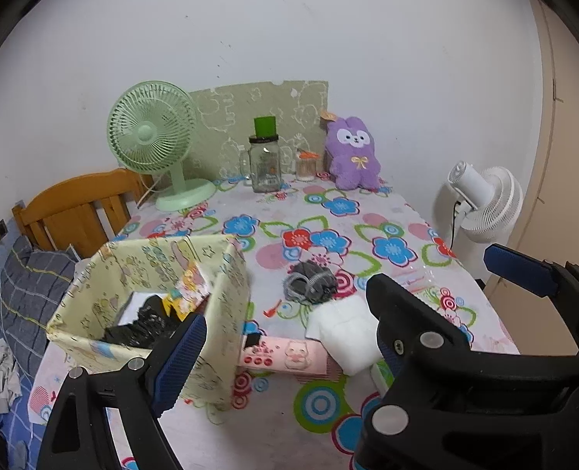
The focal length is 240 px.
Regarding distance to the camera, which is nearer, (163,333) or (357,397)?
(357,397)

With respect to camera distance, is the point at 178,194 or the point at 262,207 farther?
the point at 178,194

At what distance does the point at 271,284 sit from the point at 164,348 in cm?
25.2

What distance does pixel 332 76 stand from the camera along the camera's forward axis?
0.558m

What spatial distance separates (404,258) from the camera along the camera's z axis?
0.359 meters

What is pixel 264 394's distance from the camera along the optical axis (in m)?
0.195

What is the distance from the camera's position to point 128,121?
0.368 m

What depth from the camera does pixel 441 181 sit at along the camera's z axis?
748mm

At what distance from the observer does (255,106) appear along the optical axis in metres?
0.596

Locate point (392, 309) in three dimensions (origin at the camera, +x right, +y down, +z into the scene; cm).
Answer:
(3.5, 2.5, 7.2)

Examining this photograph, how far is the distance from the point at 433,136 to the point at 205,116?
73.0 cm

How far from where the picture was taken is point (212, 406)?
7.11 inches

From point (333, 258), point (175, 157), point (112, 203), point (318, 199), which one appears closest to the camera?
point (333, 258)

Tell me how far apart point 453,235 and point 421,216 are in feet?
0.552

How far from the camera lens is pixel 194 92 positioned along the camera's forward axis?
550 millimetres

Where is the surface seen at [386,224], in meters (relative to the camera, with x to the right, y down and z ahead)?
(0.193, -0.023, 0.448)

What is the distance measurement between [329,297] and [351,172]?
385 mm
